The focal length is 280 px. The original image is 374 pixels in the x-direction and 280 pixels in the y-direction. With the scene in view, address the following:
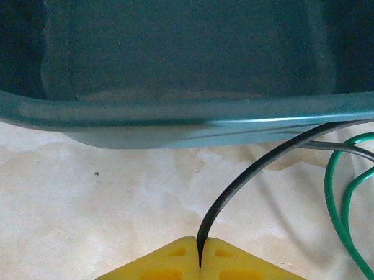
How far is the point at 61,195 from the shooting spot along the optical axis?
11.9 cm

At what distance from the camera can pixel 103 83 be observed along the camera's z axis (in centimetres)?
13.2

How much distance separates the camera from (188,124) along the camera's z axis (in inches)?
2.44

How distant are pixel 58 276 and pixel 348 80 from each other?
14.8 cm

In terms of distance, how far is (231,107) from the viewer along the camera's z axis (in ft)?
0.204

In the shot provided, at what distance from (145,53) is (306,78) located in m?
0.079

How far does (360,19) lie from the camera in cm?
12.2

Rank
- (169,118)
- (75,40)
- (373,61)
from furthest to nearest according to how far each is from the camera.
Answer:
(75,40) → (373,61) → (169,118)

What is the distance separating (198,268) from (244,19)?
0.123m

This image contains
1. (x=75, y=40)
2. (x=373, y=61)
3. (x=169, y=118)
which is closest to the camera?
(x=169, y=118)

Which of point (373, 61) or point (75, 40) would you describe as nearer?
point (373, 61)

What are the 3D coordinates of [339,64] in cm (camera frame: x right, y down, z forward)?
(7.2, -3.6, 13.2)

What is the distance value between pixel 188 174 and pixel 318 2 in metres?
0.111

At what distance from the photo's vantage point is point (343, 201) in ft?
0.412

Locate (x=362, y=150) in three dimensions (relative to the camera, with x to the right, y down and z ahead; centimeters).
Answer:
(7.9, 0.5, 12.4)

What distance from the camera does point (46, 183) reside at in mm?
120

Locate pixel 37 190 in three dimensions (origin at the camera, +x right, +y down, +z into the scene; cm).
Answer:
(-6.2, 2.1, 11.9)

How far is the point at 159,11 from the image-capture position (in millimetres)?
144

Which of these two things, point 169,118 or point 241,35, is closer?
point 169,118

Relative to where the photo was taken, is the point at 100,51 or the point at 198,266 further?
the point at 100,51

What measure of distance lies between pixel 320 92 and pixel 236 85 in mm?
41

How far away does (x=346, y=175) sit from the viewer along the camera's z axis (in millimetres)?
129

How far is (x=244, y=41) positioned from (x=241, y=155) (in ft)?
0.190
